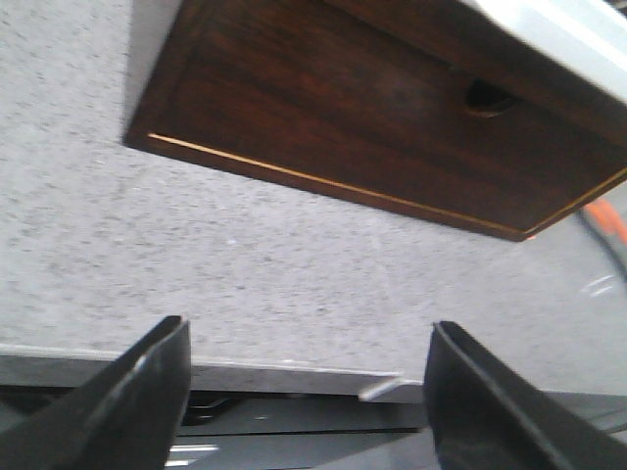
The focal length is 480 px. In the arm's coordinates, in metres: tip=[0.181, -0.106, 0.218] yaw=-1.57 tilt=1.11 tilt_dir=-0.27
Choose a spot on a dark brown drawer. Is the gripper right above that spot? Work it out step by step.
Dark brown drawer: pixel (295, 93)
Going straight down, the gripper lands at: (172, 452)
Error right in the image ≈ 0.010 m
Error up in the image ≈ 0.153 m
Image right, in the arm's axes = (cos(yaw), sin(yaw)) = (cos(-1.57), sin(-1.57)) = (0.001, -1.000)
Image up, in the arm's axes = (-sin(yaw), cos(yaw)) = (1.000, 0.001)
Move = error right * image right + error up * image up = 0.010 * (0.001, -1.000) + 0.153 * (1.000, 0.001) = (0.153, -0.010) m
New position = tip + move = (0.181, -0.106) + (0.153, -0.010) = (0.334, -0.116) m
Distance to move = sqrt(0.153^2 + (-0.010)^2) = 0.153 m
Lined up (within 0.02 m)? 0.153 >= 0.02, so no
